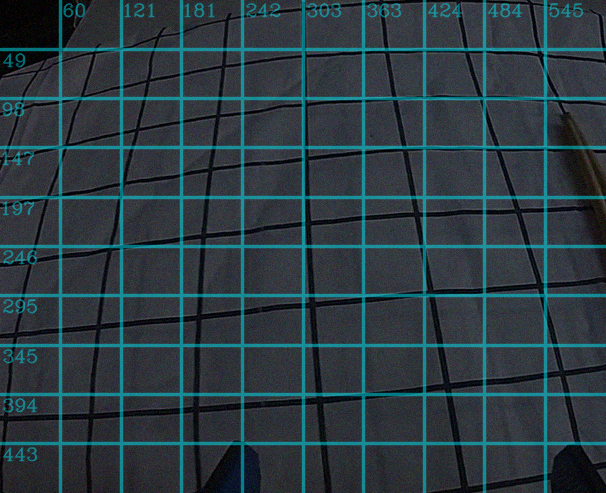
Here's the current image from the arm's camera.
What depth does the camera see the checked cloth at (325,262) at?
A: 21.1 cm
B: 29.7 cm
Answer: A
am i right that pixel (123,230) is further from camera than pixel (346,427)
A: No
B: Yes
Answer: B
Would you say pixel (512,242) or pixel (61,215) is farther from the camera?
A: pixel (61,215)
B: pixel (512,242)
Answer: A
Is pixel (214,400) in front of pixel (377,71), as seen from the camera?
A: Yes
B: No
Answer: A
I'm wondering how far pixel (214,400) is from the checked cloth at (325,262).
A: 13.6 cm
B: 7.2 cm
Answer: B
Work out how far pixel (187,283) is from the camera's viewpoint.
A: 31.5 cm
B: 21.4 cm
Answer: B
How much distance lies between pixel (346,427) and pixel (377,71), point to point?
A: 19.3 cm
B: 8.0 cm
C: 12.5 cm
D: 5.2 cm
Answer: A
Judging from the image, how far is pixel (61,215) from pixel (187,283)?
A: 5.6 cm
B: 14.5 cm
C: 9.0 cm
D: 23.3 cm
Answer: C
